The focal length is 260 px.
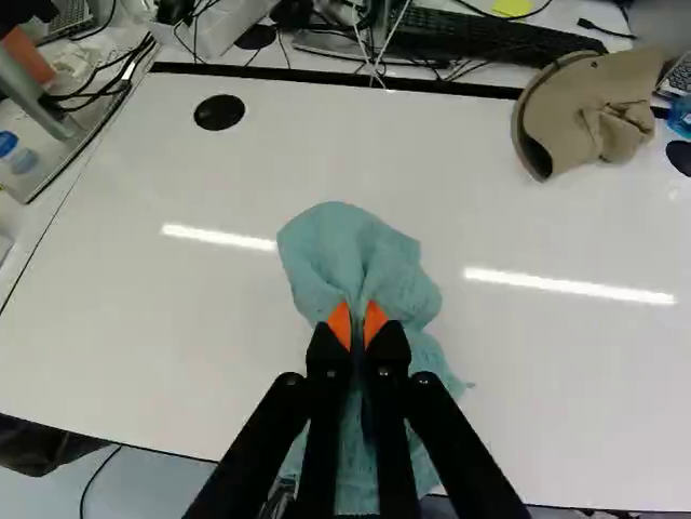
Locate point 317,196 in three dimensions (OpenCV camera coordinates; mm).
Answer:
(-55, -109, 387)

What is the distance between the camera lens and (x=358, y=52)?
48.7 cm

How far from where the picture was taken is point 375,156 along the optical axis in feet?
1.353

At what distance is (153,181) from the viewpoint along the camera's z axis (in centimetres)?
40.2

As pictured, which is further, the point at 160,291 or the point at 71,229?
the point at 71,229

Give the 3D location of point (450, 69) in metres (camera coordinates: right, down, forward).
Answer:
(0.182, -0.376, 0.482)

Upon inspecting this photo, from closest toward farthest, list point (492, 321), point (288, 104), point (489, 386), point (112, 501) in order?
point (489, 386) → point (492, 321) → point (288, 104) → point (112, 501)

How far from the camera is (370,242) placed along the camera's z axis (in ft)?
0.574

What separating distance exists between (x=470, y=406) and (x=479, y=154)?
36.4cm

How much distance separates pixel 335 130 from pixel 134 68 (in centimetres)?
50.3

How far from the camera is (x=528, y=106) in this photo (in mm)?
429

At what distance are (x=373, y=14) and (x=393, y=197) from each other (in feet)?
1.159

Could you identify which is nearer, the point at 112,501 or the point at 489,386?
the point at 489,386

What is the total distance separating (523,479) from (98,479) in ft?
4.533

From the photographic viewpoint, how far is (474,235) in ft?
1.170

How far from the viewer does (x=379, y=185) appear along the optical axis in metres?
0.391

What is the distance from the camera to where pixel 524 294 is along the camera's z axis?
0.325 metres
